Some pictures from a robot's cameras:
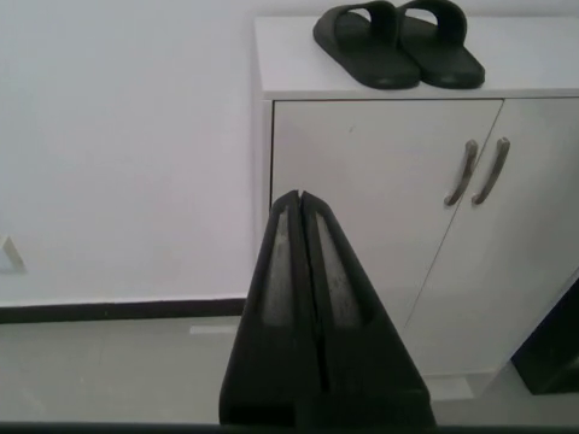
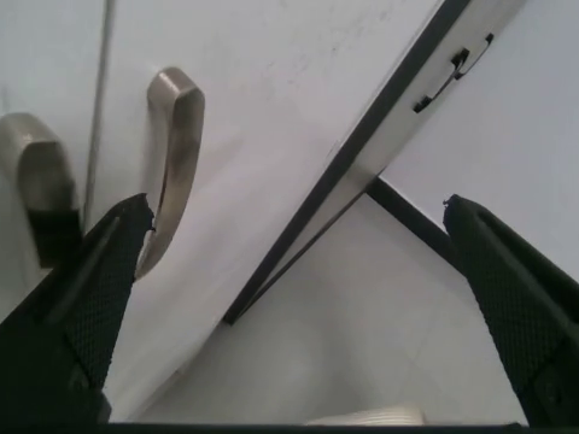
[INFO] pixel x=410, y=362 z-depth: 106.2 cm
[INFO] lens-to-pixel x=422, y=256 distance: 137.7 cm
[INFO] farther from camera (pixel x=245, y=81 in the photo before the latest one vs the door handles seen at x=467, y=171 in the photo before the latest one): pixel x=245, y=81 in the photo before the latest one
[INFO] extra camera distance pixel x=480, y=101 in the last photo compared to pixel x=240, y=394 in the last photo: 34.6 cm
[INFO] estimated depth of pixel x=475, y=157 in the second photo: 122.2 cm
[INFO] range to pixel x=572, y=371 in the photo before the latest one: 84.7 cm
